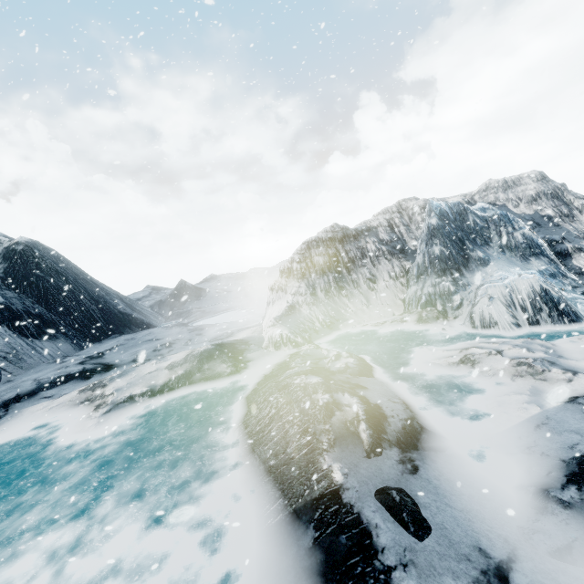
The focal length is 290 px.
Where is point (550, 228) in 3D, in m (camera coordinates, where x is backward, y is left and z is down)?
(-15.59, -13.81, -3.39)

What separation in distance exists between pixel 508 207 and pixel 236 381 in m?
18.5

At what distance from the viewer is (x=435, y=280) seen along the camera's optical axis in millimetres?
13695

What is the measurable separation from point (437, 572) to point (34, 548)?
6.96 m

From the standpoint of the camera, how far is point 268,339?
526 inches

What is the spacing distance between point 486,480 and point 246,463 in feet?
14.1

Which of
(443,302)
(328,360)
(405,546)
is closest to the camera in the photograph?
(405,546)

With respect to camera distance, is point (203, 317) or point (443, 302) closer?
point (443, 302)

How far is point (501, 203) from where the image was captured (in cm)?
1786

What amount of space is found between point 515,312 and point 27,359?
87.3 feet

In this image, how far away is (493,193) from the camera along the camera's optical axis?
18.4 m

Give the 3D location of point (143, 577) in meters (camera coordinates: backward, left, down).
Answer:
(-4.41, 2.24, 4.31)

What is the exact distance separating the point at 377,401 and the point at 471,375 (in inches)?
113

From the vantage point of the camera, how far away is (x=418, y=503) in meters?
4.15

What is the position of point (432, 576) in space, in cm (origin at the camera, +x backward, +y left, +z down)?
(-320, -153, 311)

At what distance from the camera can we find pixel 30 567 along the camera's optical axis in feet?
16.5

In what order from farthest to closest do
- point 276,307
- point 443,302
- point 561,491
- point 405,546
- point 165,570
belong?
1. point 276,307
2. point 443,302
3. point 165,570
4. point 561,491
5. point 405,546

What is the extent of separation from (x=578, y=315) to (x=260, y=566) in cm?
1102

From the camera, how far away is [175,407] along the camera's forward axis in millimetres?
10000

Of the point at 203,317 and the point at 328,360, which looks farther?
the point at 203,317

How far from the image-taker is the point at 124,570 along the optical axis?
15.0 feet

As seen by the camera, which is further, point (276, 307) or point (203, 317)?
point (203, 317)

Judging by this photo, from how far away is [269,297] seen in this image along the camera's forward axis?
61.2ft
